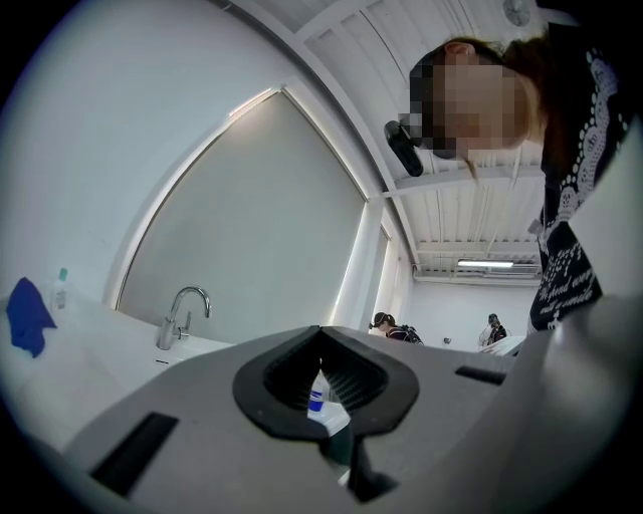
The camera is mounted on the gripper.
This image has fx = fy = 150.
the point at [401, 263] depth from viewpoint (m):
3.1
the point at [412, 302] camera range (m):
3.8
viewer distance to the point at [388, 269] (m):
2.5
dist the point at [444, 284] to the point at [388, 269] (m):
2.6
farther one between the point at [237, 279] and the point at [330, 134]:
point at [330, 134]
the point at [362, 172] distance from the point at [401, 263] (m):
2.3
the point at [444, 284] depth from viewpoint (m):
3.5
